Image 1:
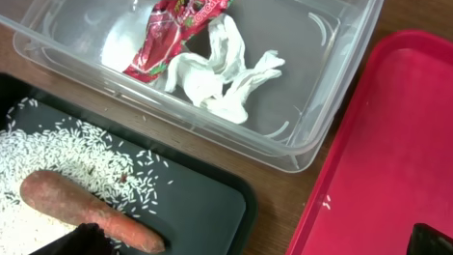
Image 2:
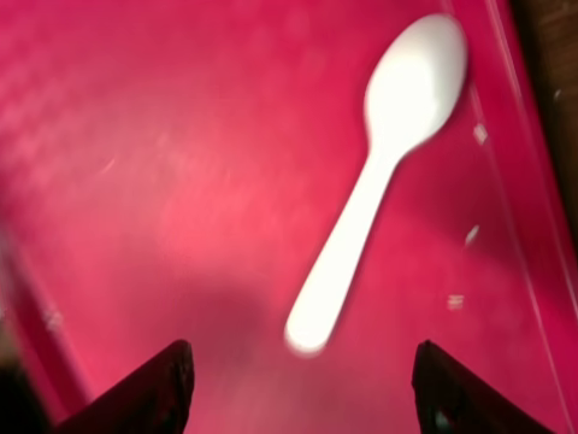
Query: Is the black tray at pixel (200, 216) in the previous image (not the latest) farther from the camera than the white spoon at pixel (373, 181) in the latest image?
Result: Yep.
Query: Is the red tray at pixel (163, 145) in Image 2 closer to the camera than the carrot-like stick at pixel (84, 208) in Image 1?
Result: Yep.
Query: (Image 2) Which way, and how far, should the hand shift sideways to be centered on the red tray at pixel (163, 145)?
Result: Left: 7.1 centimeters.
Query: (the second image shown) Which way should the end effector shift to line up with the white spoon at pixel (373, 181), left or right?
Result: Right.
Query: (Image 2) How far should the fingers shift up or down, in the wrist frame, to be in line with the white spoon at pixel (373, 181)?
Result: Up: 1.4 centimeters.
